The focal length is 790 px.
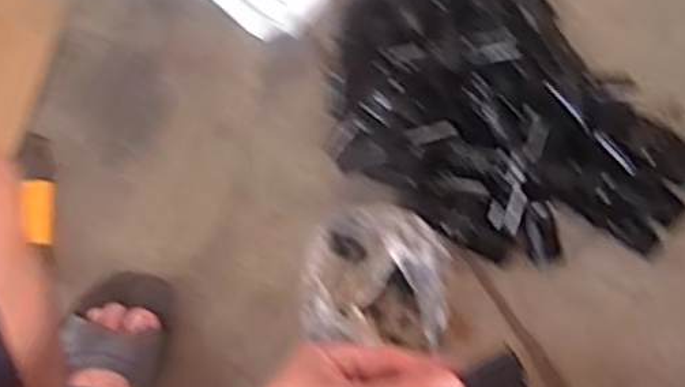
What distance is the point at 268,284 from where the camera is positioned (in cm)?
84.0

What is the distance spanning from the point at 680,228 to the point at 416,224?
0.290 metres

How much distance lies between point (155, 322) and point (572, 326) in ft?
1.446

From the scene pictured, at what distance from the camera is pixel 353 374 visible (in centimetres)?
45.8

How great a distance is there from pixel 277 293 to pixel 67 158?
0.265m

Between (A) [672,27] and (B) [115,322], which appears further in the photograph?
(A) [672,27]

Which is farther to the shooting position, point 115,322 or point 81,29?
point 81,29

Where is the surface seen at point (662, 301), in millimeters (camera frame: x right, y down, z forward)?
(348, 118, 856)

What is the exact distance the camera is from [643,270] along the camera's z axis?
85.5 cm

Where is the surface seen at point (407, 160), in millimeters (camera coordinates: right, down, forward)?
(68, -35, 824)

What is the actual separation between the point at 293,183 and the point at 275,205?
1.20 inches

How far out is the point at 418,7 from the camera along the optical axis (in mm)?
861

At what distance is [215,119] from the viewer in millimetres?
869

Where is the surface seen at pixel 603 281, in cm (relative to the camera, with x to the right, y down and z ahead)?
(28.4, 9.5, 85.4)

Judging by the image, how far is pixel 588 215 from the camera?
0.850 m

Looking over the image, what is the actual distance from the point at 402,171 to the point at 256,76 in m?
0.196

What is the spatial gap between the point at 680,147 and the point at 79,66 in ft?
2.190

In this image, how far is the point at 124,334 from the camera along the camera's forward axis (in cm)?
79.6

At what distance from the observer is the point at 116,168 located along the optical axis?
2.790ft

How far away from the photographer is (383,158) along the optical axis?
0.831 metres
